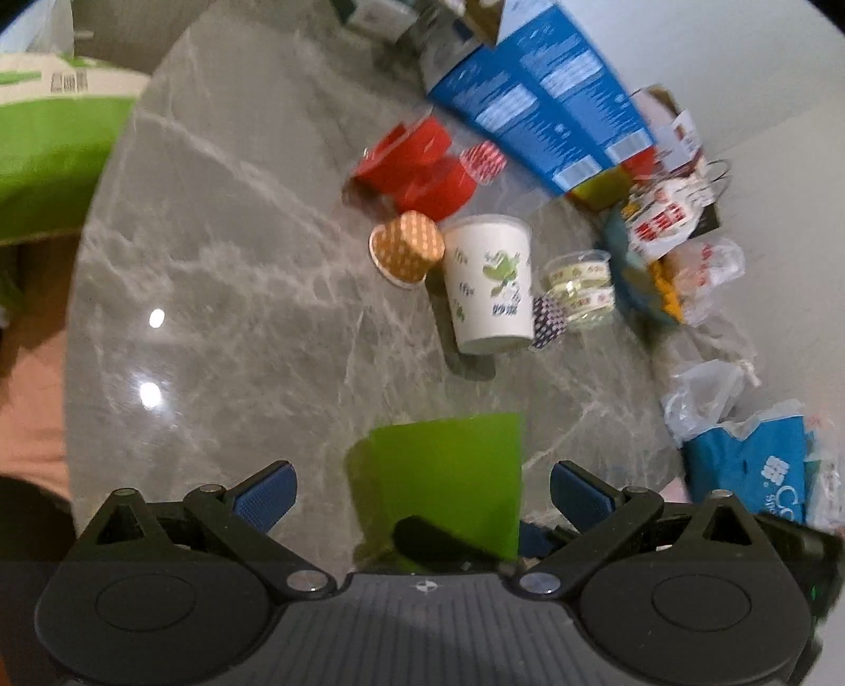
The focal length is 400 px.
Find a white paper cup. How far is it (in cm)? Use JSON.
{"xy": [488, 248], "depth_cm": 23.6}
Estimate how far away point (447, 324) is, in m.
0.270
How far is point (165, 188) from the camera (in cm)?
15.8
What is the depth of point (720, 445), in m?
0.557
